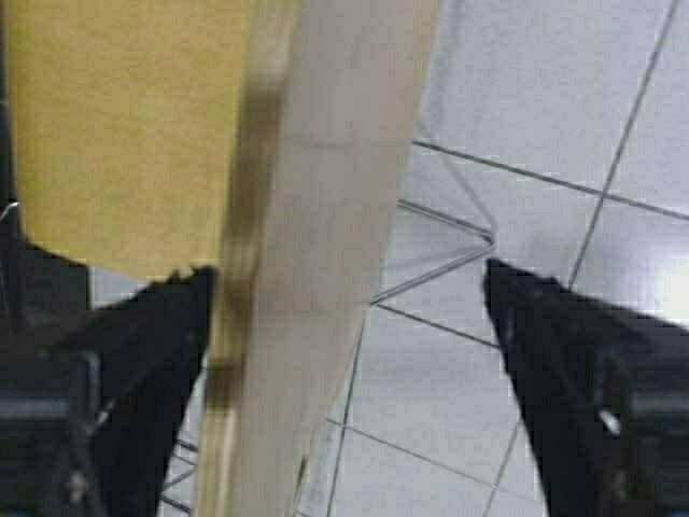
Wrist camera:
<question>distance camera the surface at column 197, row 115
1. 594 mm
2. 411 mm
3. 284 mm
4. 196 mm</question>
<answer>1</answer>
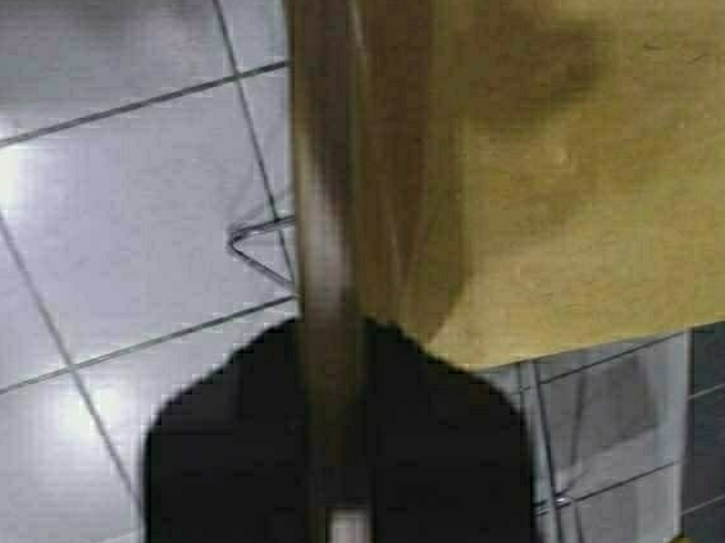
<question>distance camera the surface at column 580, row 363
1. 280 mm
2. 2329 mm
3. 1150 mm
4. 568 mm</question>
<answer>3</answer>
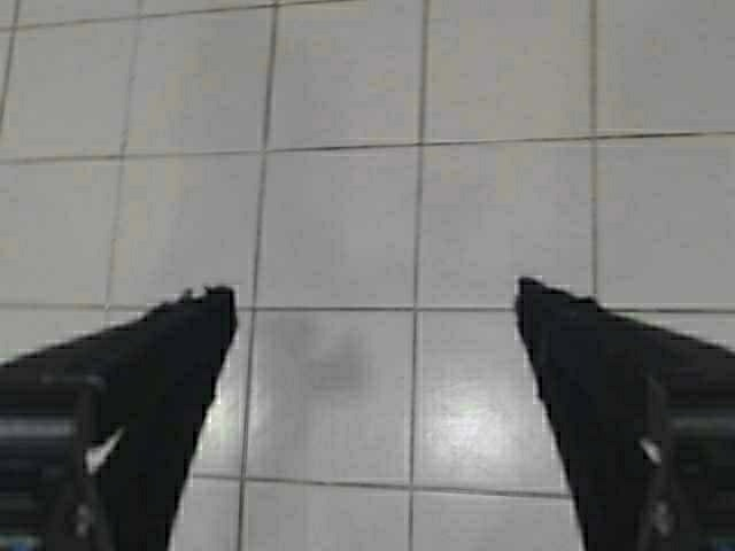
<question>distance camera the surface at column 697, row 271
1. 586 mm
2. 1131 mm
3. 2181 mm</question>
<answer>2</answer>
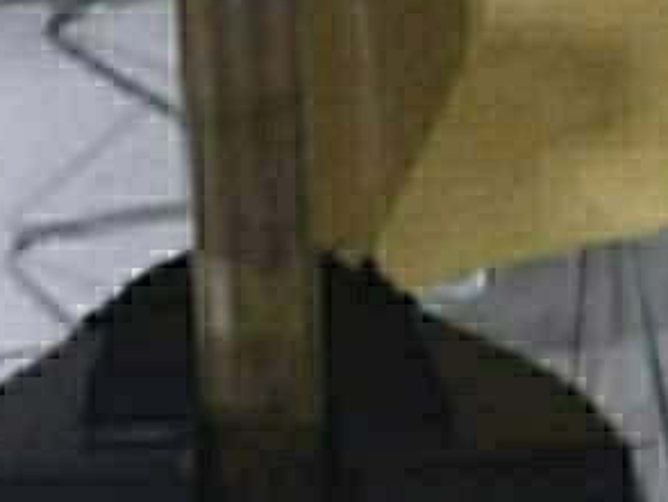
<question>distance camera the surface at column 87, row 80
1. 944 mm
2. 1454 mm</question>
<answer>1</answer>
